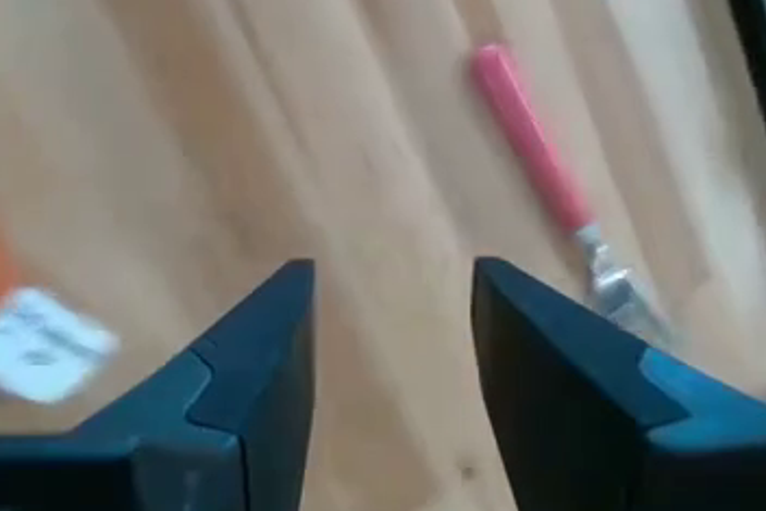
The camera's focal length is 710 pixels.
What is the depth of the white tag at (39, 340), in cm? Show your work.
Real size ≈ 4.0 cm
Endpoints: (8, 394), (62, 302)
Apparent size = √((62 - 8)² + (394 - 302)²) = 107 px
Depth = focal length × real size / apparent size = 710 × 4.0 / 107 = 26.5 cm
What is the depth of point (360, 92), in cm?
30.6
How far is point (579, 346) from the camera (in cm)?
7.5
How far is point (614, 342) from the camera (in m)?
0.077
